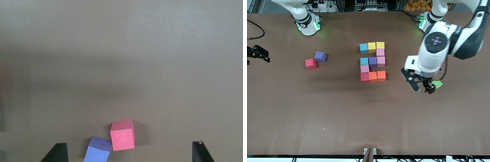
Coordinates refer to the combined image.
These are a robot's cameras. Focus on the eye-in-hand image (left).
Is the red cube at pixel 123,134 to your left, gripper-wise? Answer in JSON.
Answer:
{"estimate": true}
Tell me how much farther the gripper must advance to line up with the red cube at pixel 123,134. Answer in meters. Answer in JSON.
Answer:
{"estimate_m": 0.394}
